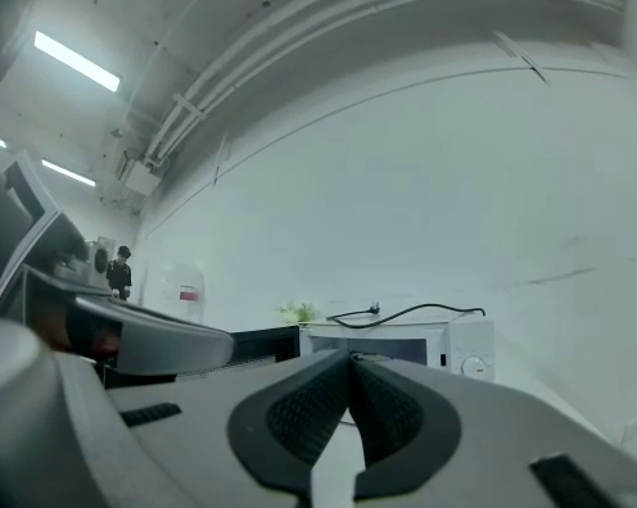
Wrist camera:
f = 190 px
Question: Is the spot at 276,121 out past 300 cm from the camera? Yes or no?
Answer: No

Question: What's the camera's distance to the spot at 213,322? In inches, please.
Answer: I'd say 55 in.

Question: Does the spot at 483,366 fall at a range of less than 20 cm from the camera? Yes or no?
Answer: No

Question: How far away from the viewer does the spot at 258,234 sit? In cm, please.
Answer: Estimated at 129 cm.

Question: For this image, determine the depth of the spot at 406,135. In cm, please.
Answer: 86 cm from the camera.

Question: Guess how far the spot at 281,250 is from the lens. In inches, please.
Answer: Looks like 45 in.

